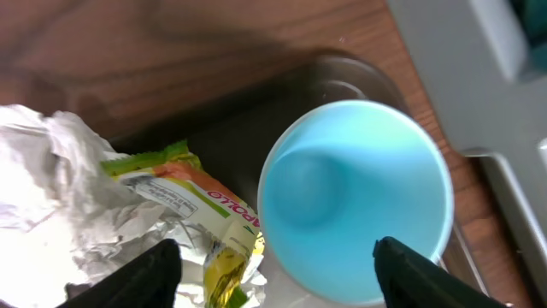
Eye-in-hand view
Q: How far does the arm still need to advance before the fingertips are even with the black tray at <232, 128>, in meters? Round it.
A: 0.10 meters
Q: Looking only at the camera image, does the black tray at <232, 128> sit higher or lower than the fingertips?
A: higher
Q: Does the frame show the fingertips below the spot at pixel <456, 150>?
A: yes
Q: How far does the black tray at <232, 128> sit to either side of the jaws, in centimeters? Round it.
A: left 3 centimeters
